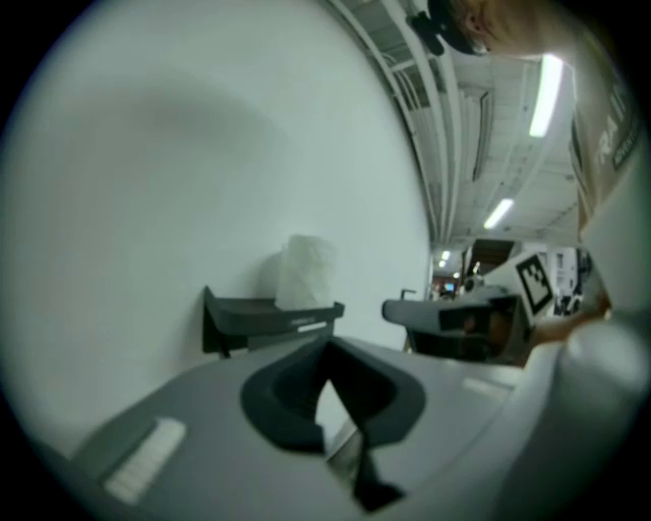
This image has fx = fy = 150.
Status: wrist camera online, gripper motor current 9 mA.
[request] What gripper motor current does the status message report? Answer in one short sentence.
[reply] The reported gripper motor current is 9 mA.
[request] which one is more distant the holder seen at (268, 317) or the spot at (196, 232)
[reply] spot at (196, 232)
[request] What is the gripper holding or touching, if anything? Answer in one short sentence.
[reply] The gripper does not appear to be holding any object.
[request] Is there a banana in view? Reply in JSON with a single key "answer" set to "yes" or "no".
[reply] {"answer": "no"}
[request] how far the roll seen at (304, 270) from the holder seen at (268, 317)
(Unit: cm) Number only.
[reply] 7.5
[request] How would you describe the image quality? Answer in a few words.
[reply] Soft and slightly blurry, with fisheye distortion.
